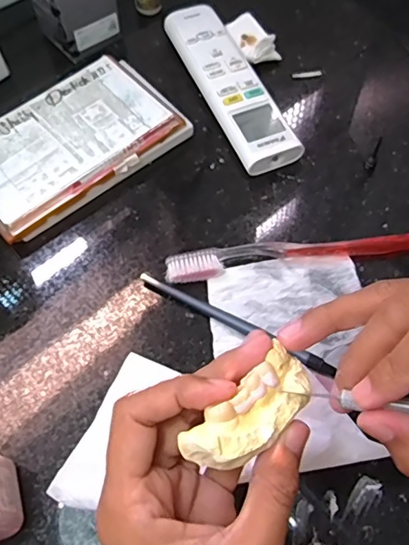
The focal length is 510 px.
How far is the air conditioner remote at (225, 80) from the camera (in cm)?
41.7
